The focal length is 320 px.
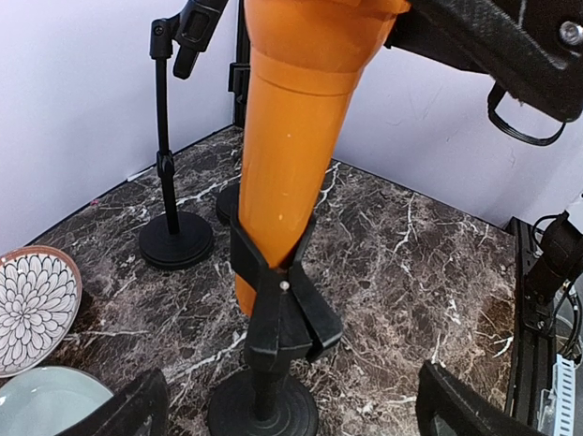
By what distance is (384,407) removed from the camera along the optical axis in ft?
0.963

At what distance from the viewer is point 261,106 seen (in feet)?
0.322

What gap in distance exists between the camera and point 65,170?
452 millimetres

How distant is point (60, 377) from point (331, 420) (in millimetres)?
288

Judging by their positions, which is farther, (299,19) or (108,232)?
(108,232)

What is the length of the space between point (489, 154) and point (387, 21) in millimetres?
633

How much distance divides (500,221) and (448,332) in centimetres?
39.3

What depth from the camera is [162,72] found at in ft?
0.977

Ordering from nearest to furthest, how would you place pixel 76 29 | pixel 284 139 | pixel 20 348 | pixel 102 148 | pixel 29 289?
pixel 284 139
pixel 20 348
pixel 29 289
pixel 76 29
pixel 102 148

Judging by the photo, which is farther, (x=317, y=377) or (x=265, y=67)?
(x=317, y=377)

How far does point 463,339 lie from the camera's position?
36.3cm

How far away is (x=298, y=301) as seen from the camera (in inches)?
5.18

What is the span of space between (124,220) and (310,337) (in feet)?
1.486

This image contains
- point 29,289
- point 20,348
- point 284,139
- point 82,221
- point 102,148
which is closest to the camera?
point 284,139

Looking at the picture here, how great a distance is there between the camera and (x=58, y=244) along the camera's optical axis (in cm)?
41.4

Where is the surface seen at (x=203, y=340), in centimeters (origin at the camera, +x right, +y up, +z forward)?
(-9.9, -13.9, 33.9)

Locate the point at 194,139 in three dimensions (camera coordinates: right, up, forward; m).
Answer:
(-0.231, 0.186, 0.728)

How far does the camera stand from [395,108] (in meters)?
0.633

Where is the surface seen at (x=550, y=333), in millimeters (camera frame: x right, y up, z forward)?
(394, -175, 356)

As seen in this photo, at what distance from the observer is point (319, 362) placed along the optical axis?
0.333 meters

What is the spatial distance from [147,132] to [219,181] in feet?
0.614

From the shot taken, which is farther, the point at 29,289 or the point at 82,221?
the point at 82,221

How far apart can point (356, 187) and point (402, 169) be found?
16.0 cm
